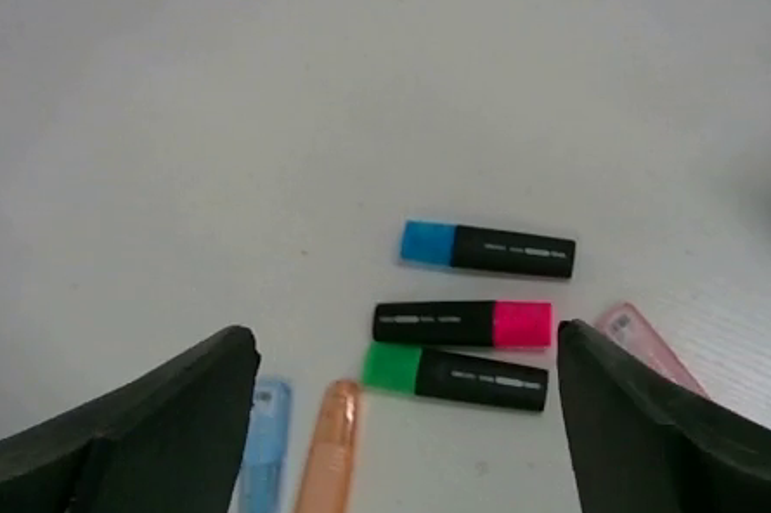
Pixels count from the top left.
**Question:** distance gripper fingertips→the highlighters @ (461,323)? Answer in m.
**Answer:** Roughly 0.244 metres.

